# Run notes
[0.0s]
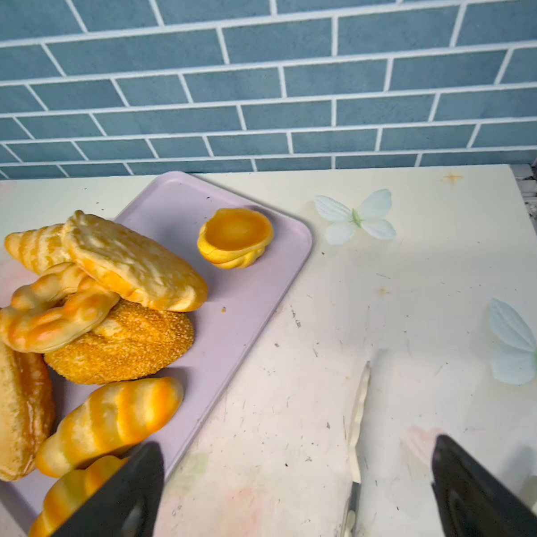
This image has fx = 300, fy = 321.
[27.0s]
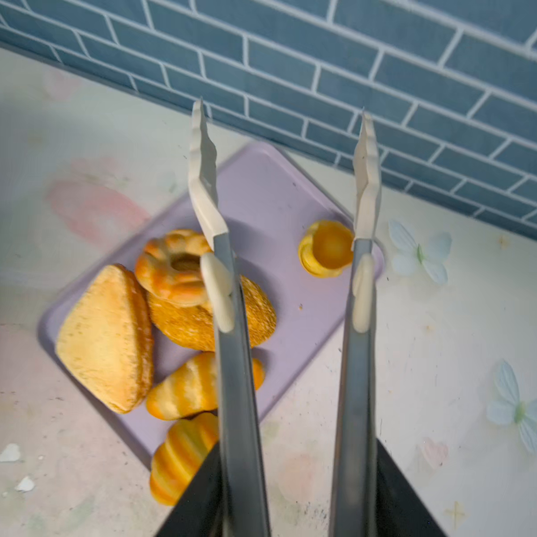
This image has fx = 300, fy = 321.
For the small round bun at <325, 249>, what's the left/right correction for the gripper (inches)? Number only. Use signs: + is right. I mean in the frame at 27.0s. 1.8
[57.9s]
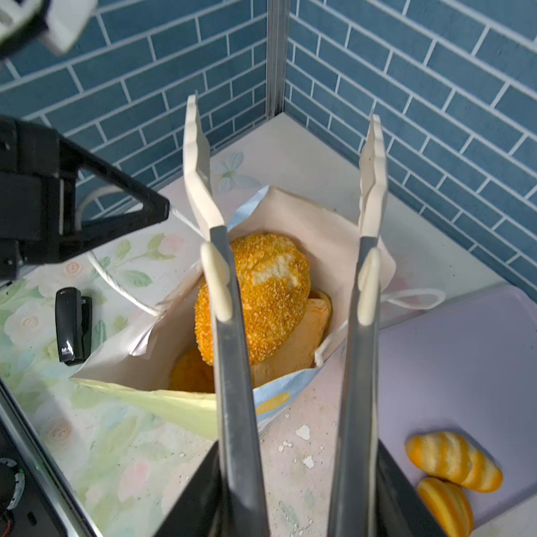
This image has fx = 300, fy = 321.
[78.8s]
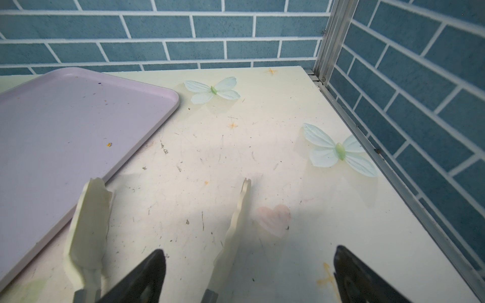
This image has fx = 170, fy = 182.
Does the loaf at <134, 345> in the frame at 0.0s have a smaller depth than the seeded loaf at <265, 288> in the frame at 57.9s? No.
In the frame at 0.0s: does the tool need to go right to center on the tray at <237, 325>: No.
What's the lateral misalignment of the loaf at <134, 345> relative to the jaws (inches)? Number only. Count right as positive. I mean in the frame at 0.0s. -5.9
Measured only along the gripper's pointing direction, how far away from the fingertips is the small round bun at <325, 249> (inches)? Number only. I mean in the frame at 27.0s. 11.5
